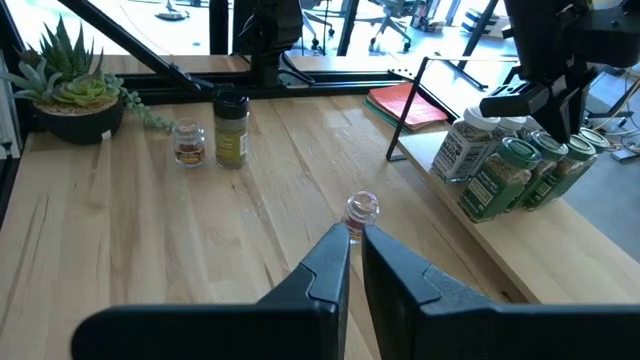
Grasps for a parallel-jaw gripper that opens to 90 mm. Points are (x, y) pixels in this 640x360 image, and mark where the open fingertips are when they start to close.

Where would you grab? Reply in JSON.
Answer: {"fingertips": [[337, 209], [381, 224]]}

